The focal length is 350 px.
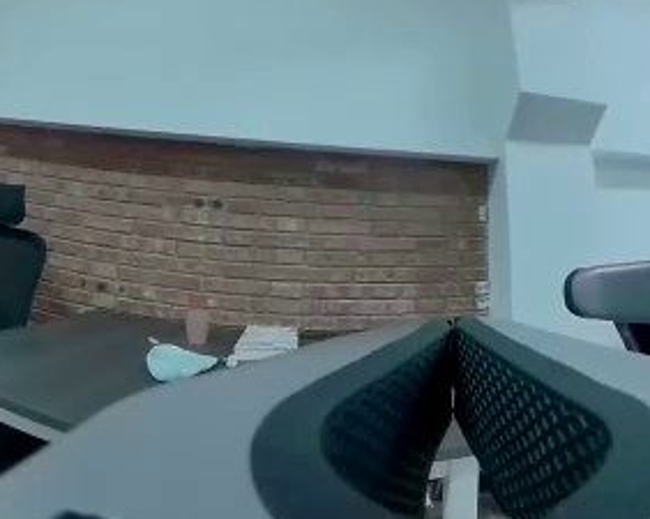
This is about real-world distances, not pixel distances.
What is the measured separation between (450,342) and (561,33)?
4.593ft

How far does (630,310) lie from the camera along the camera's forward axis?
0.382ft

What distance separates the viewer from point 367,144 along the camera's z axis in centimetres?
119.1

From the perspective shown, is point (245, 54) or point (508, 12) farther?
point (245, 54)

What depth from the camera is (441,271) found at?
4.446 feet

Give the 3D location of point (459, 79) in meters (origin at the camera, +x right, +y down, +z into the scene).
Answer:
(0.483, -0.671, 1.131)

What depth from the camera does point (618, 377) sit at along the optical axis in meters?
0.06

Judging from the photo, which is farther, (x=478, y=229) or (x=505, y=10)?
(x=478, y=229)

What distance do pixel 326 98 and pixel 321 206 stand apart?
407 mm

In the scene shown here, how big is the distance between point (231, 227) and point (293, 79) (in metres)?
0.59

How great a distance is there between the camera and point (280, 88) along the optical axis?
120.3cm

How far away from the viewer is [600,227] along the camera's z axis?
1.09 m

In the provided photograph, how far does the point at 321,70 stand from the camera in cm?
118.1

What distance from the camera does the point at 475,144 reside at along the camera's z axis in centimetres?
115.6

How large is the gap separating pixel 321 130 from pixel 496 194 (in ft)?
2.33

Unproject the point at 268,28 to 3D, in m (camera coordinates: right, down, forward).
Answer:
(-0.271, -0.840, 1.190)

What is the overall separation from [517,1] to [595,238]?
1002 mm

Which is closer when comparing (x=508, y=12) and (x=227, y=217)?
(x=508, y=12)

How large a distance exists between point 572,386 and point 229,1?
159.5 centimetres

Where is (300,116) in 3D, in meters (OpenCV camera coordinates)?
(-0.105, -0.490, 1.203)

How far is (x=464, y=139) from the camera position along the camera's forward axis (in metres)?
1.16
